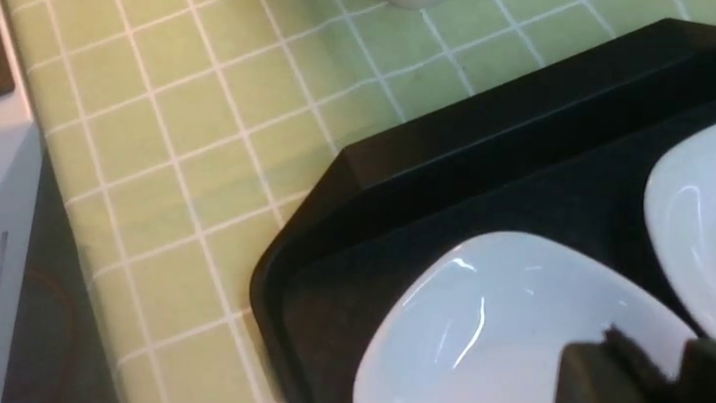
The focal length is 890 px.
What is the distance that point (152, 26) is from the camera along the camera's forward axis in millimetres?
508

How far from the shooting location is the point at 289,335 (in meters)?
0.406

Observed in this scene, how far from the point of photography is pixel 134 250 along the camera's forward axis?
438mm

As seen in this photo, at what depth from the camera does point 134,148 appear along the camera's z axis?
0.468m

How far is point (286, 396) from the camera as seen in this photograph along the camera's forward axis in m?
0.387

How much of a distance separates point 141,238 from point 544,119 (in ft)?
0.666

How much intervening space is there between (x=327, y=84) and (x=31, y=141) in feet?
0.579

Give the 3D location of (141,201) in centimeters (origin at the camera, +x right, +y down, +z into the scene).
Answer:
(-11.1, 0.0, 45.1)

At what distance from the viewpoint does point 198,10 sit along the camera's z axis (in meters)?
0.510

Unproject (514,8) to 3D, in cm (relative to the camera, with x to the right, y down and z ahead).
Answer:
(8.4, -10.3, 47.8)

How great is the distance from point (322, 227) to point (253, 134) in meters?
0.079

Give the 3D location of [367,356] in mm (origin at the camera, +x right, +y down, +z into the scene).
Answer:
(4, 64, 373)

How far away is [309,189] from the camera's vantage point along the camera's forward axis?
17.45 inches

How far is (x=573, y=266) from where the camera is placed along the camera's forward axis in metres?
0.378

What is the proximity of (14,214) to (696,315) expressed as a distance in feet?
1.216

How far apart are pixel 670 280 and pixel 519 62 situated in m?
0.140

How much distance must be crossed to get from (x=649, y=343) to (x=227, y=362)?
0.591ft

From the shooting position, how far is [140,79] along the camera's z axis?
0.491 metres
